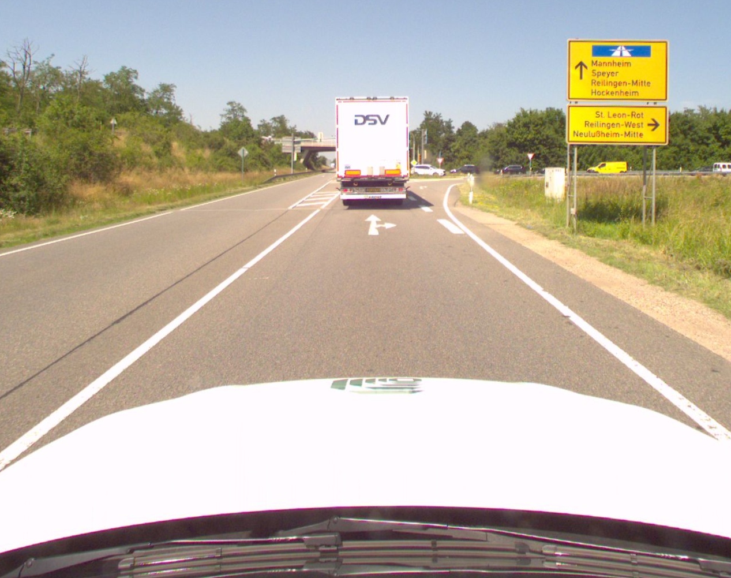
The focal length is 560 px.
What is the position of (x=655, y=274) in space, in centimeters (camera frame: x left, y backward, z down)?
(-407, -794, -23)

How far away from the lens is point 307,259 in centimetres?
939

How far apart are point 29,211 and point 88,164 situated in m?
9.15

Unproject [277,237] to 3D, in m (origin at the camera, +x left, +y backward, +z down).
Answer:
(1.94, -12.44, -1.16)

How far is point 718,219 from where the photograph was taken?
33.5ft

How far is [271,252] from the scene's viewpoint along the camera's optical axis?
33.4 feet

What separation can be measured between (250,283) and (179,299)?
104cm

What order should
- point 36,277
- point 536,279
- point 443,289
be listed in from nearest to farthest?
point 443,289 → point 536,279 → point 36,277

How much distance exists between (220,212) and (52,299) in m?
13.2

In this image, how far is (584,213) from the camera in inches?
568

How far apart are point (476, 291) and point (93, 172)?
88.8ft

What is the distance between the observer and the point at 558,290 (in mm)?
6879

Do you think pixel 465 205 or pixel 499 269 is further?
pixel 465 205

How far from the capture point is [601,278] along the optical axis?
319 inches

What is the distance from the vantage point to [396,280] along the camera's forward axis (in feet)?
25.1

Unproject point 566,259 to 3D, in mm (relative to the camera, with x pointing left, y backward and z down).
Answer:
(-3510, -9832, -533)

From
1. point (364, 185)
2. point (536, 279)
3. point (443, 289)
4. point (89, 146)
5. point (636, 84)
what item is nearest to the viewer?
point (443, 289)

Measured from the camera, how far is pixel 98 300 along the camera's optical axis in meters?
6.78

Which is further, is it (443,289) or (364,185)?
(364,185)

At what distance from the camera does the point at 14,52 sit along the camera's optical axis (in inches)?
1719

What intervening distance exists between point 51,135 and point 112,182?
411 cm

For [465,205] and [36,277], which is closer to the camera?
[36,277]

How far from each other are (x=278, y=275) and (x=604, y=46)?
367 inches
